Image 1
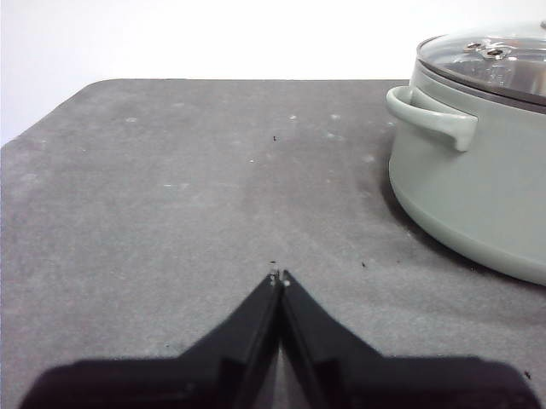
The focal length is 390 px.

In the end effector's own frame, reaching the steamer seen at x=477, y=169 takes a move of 0.131 m to the right, 0.003 m up and 0.135 m forward.
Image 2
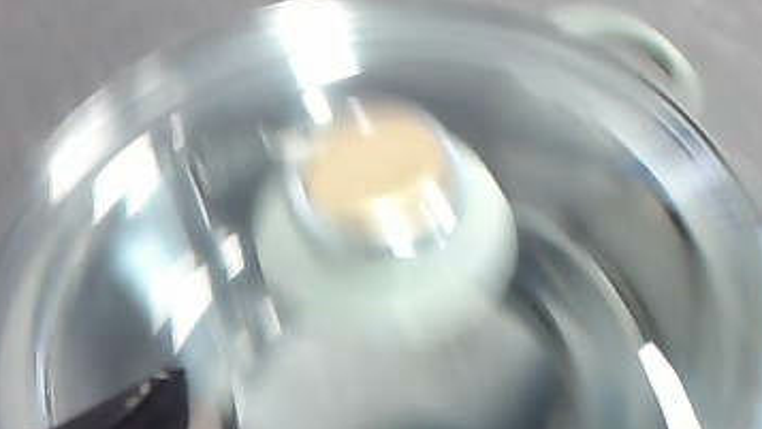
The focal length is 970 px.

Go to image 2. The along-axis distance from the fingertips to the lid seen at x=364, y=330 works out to 0.130 m.
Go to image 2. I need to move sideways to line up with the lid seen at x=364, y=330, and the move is 0.043 m to the left.
